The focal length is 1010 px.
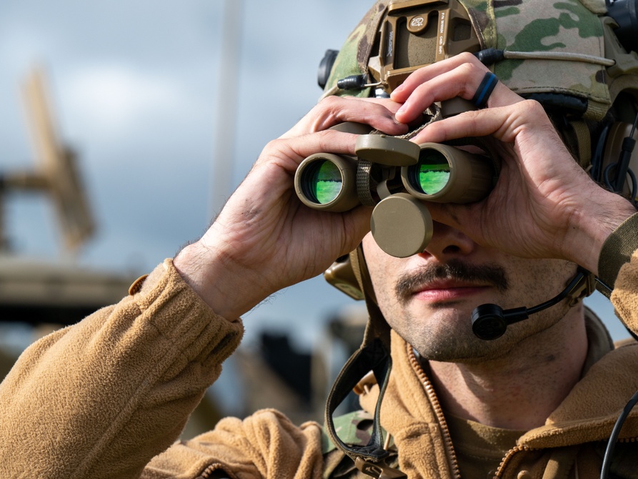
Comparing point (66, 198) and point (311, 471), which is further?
point (66, 198)

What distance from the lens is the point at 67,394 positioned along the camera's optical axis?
2537mm

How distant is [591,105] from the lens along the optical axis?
9.34ft

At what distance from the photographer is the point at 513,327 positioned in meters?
2.75

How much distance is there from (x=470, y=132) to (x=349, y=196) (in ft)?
1.07

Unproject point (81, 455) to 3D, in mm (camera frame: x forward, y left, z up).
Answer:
(2502, 590, -534)

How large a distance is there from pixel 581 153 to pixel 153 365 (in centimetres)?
132

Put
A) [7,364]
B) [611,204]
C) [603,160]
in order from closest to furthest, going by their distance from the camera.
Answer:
[611,204] → [603,160] → [7,364]

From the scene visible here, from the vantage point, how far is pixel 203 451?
9.98 ft

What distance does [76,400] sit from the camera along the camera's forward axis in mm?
2527

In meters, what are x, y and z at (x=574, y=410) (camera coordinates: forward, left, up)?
(2.68, -0.68, -0.46)

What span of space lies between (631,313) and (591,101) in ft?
2.61

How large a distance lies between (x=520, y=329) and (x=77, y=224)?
24.1m

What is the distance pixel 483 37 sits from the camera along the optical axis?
284 cm

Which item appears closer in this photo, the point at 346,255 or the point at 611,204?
the point at 611,204

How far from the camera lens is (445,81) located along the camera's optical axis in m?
2.44

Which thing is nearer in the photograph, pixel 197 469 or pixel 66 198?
pixel 197 469

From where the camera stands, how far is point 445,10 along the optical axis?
2835 millimetres

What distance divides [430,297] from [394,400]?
14.8 inches

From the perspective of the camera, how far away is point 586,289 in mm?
2879

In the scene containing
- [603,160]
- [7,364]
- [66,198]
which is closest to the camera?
[603,160]

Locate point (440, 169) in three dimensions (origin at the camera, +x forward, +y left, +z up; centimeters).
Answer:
(233, -28, 16)

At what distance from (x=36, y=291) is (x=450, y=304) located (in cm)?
1425
